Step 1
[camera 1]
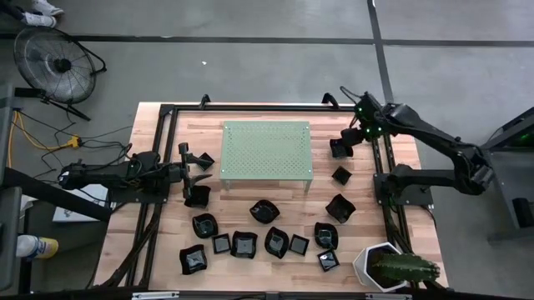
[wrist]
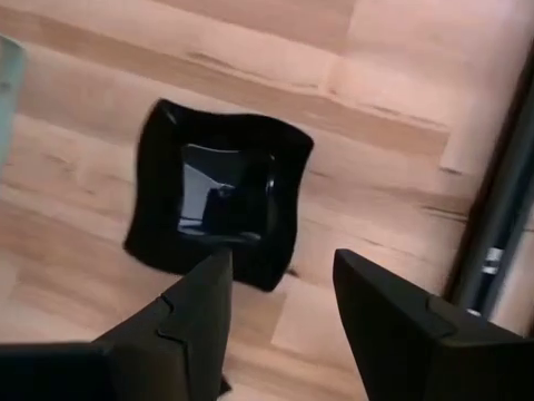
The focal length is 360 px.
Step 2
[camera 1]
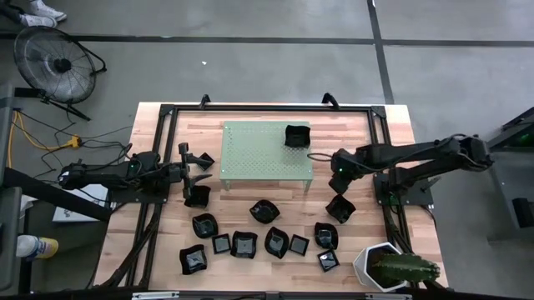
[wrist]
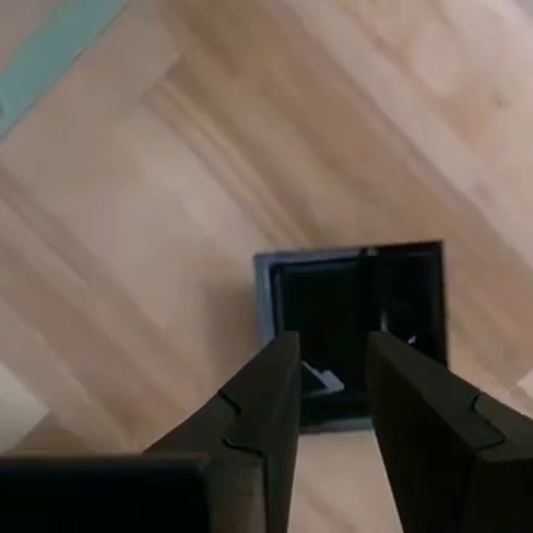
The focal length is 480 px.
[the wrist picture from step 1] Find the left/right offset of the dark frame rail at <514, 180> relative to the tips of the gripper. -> 13.0cm to the right
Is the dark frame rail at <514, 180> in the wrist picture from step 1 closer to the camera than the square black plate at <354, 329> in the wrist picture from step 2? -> nope
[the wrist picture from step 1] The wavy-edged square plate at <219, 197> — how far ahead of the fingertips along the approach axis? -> 11.1cm
